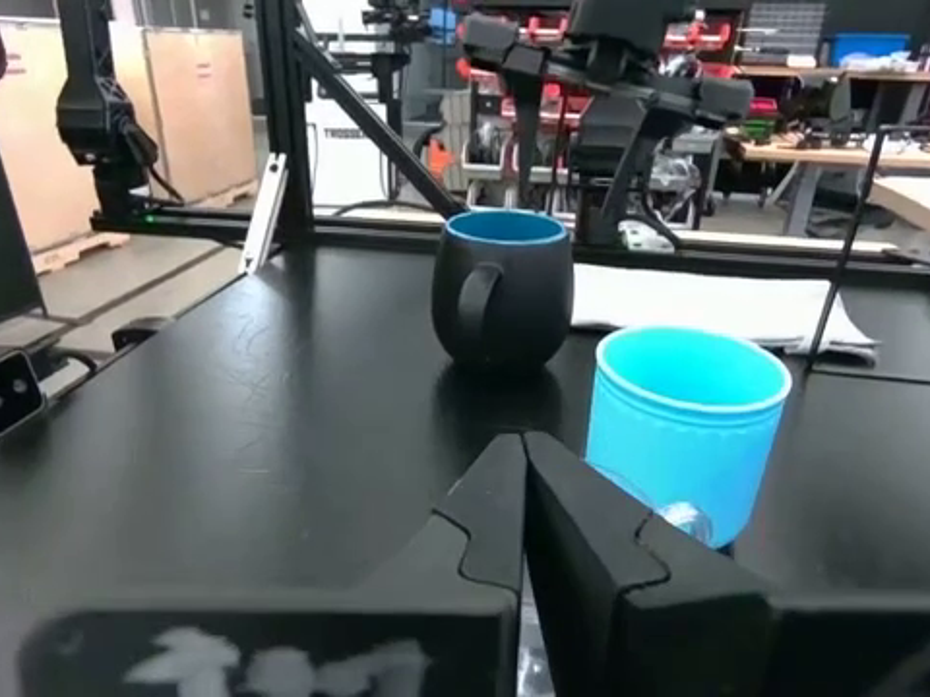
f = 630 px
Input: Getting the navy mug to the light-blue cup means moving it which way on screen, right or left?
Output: Right.
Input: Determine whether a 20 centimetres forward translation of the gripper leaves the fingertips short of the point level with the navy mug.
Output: Yes.
